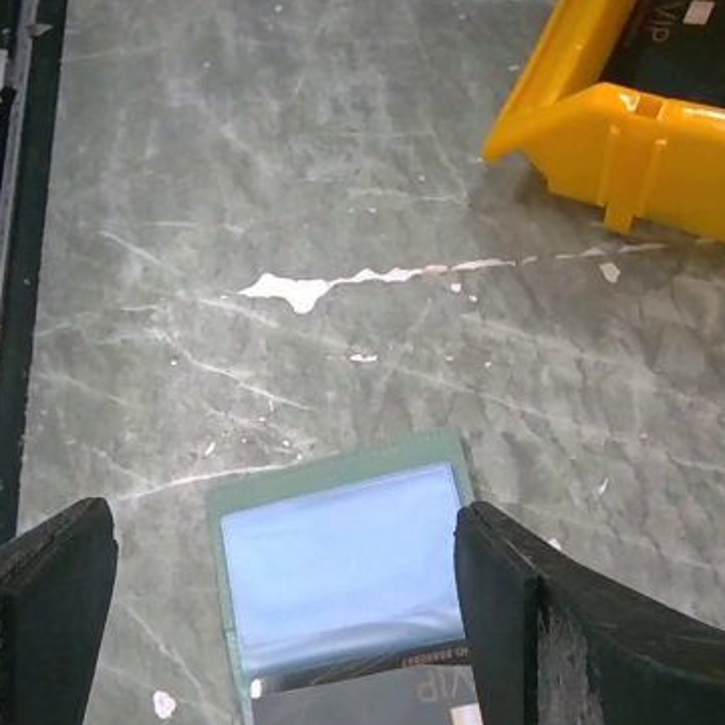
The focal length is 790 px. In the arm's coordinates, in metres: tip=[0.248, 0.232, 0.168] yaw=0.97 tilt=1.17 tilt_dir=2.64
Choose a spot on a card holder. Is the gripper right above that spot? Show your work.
Card holder: pixel (349, 699)
Going straight down, the gripper lands at: (402, 578)
Error right in the image ~ -0.019 m
Error up in the image ~ -0.042 m
Image right, in the arm's axes = (cos(yaw), sin(yaw)) = (cos(0.97), sin(0.97)) = (0.565, 0.825)
Image up, in the arm's axes = (-sin(yaw), cos(yaw)) = (-0.825, 0.565)
Move = error right * image right + error up * image up = -0.019 * (0.565, 0.825) + (-0.042) * (-0.825, 0.565) = (0.024, -0.039) m
Target = tip + move = (0.248, 0.232) + (0.024, -0.039) = (0.272, 0.193) m
Length of the move = sqrt(0.024**2 + (-0.039)**2) = 0.046 m
Lined up (within 0.02 m)? 0.046 >= 0.02, so no
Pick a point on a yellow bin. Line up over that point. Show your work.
Yellow bin: pixel (701, 135)
Going straight down, the gripper lands at: (402, 578)
Error right in the image ~ 0.104 m
Error up in the image ~ 0.123 m
Image right, in the arm's axes = (cos(yaw), sin(yaw)) = (cos(0.97), sin(0.97)) = (0.565, 0.825)
Image up, in the arm's axes = (-sin(yaw), cos(yaw)) = (-0.825, 0.565)
Move = error right * image right + error up * image up = 0.104 * (0.565, 0.825) + 0.123 * (-0.825, 0.565) = (-0.043, 0.155) m
Target = tip + move = (0.248, 0.232) + (-0.043, 0.155) = (0.205, 0.387) m
Length of the move = sqrt((-0.043)**2 + 0.155**2) = 0.161 m
Lined up to begin with (within 0.02 m)? 0.161 >= 0.02, so no
